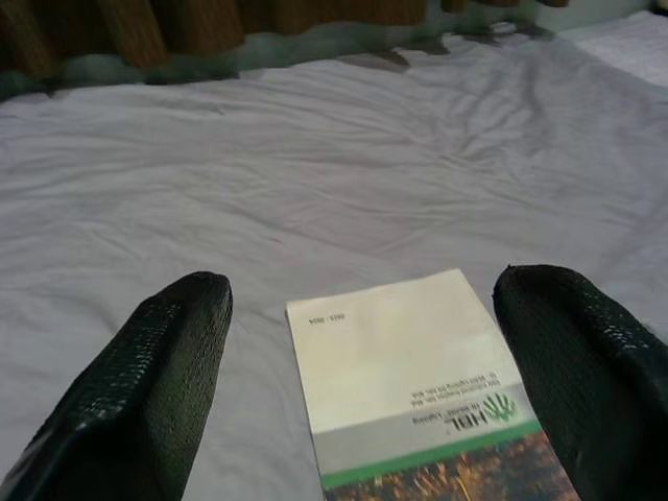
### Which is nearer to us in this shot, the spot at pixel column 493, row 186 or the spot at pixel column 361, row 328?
the spot at pixel column 361, row 328

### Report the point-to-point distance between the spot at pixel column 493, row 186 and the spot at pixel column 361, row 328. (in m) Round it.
around 0.31 metres

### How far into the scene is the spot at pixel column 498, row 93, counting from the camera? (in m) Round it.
around 0.82 metres

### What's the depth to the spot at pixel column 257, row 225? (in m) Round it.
around 0.55 metres

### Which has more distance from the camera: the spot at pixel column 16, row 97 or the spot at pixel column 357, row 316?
the spot at pixel column 16, row 97

